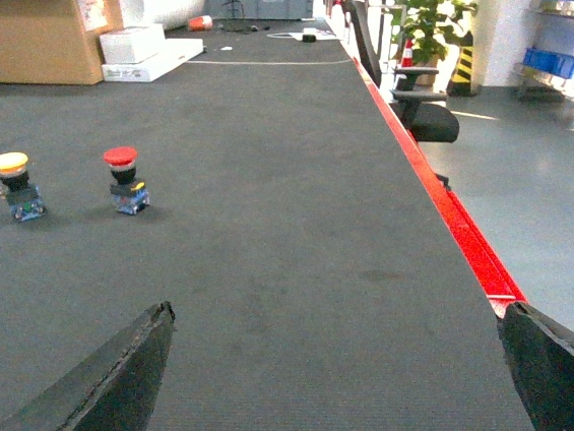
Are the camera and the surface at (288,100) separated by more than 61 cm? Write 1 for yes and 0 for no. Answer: 1
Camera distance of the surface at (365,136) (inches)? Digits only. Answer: 31.5
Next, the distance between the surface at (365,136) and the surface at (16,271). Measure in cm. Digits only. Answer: 61.0
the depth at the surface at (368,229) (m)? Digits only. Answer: 0.502
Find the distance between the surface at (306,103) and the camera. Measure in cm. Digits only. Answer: 100.2
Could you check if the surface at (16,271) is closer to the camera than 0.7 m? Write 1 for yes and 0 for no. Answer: 1
